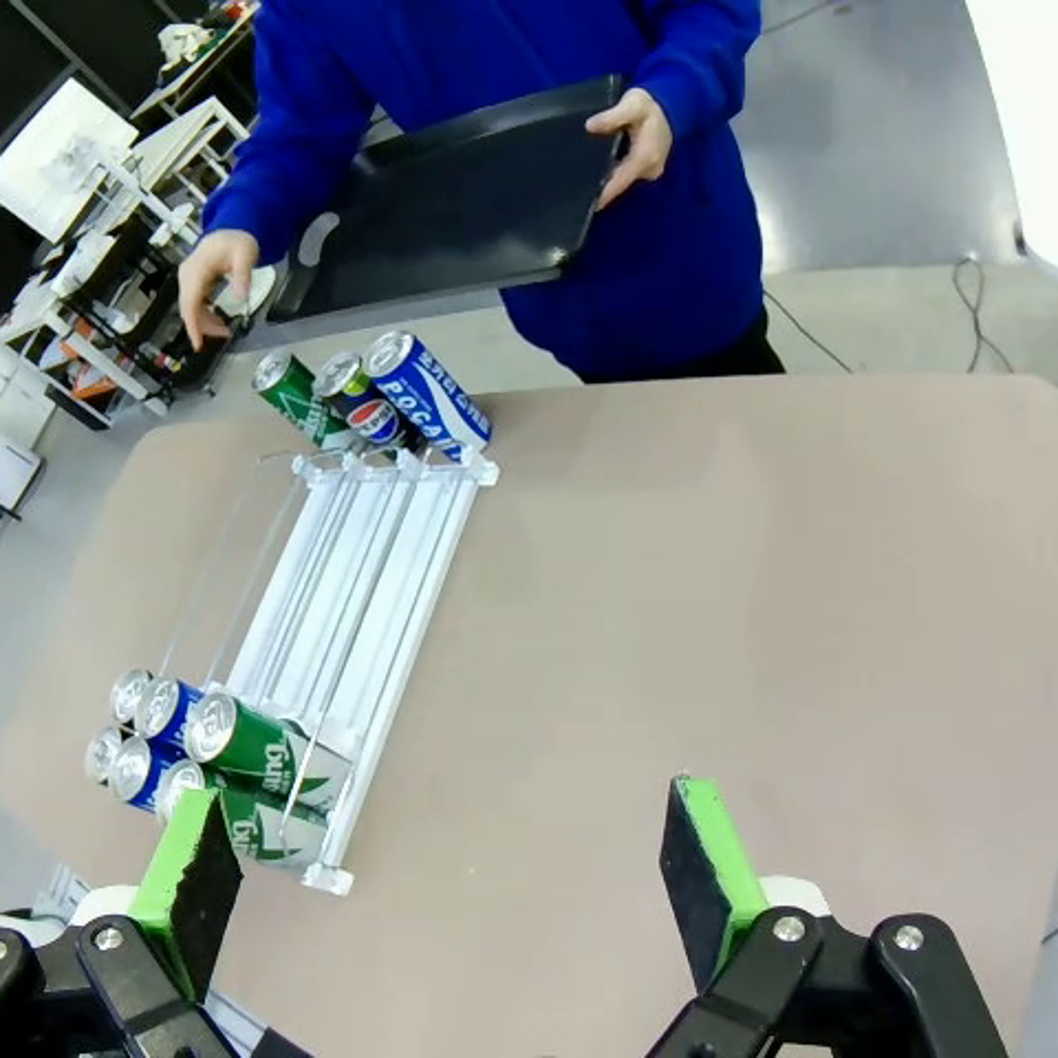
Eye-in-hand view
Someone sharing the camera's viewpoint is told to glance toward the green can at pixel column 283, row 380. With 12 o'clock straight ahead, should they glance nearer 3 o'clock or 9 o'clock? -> 9 o'clock
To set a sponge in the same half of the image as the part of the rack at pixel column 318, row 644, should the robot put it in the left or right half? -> left
